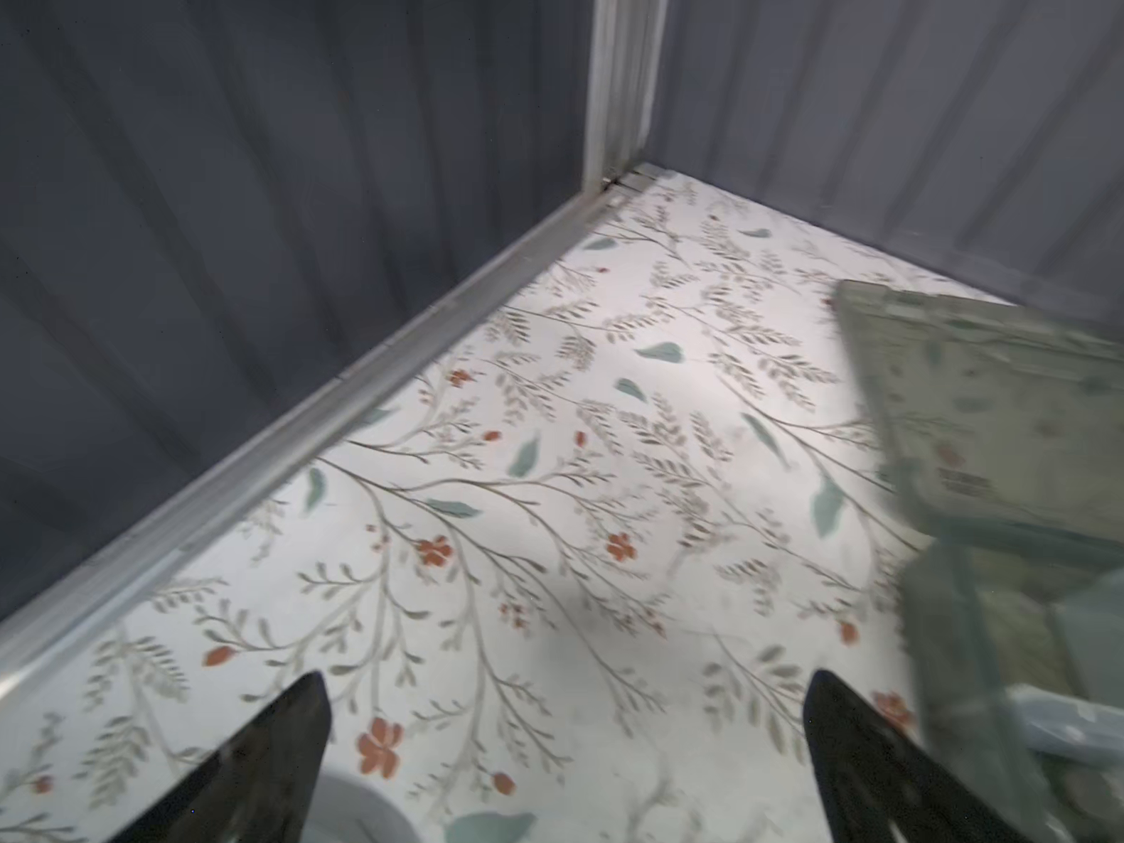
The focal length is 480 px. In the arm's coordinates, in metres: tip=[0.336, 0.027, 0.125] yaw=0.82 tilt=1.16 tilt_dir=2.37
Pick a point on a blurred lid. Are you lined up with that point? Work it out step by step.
Blurred lid: at (1035, 413)
Spot straight below the gripper: (550, 768)
Gap right in the image ≈ 0.297 m
Gap up in the image ≈ 0.172 m
Image right, in the arm's axes = (cos(yaw), sin(yaw)) = (cos(0.82), sin(0.82)) = (0.682, 0.731)
Image up, in the arm's axes = (-sin(yaw), cos(yaw)) = (-0.731, 0.682)
Move = gap right × image right + gap up × image up = 0.297 × (0.682, 0.731) + 0.172 × (-0.731, 0.682) = (0.077, 0.334) m
Goal = tip + move = (0.336, 0.027) + (0.077, 0.334) = (0.413, 0.361) m
Distance to move = √(0.077² + 0.334²) = 0.343 m
Lined up (within 0.02 m)? 0.343 ≥ 0.02, so no
